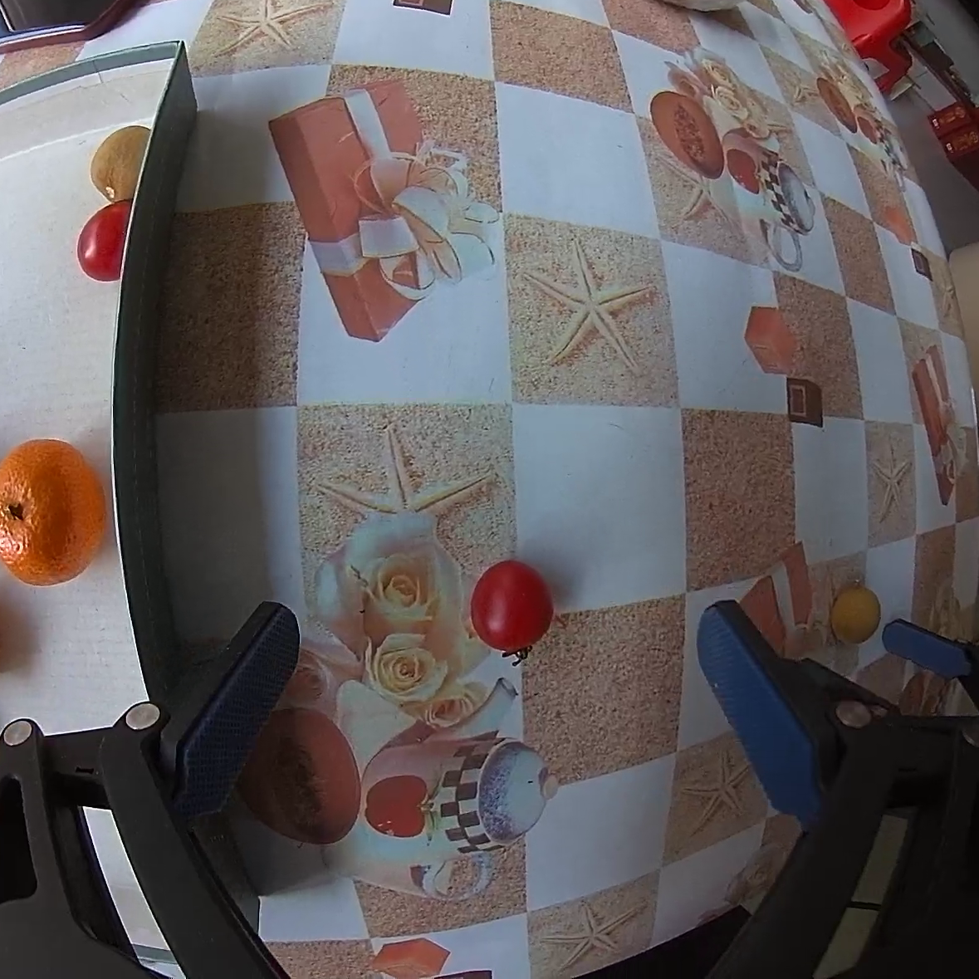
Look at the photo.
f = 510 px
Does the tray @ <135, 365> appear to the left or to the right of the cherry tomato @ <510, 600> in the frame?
left

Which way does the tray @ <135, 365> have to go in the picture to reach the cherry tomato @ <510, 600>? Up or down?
down

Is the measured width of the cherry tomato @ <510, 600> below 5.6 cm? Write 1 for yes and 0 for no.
1

